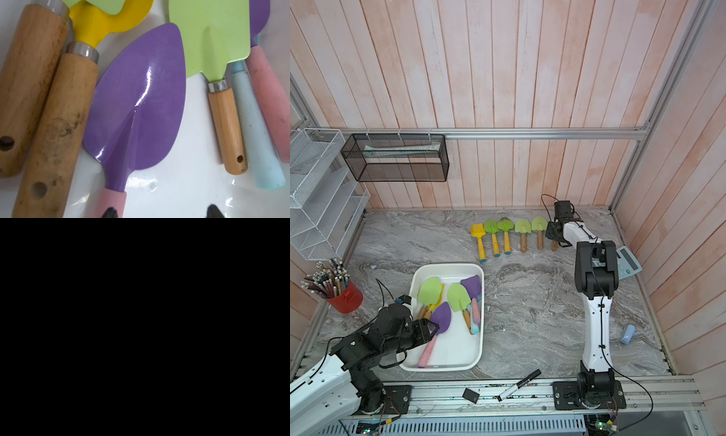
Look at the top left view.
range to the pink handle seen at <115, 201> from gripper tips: 1.8 in
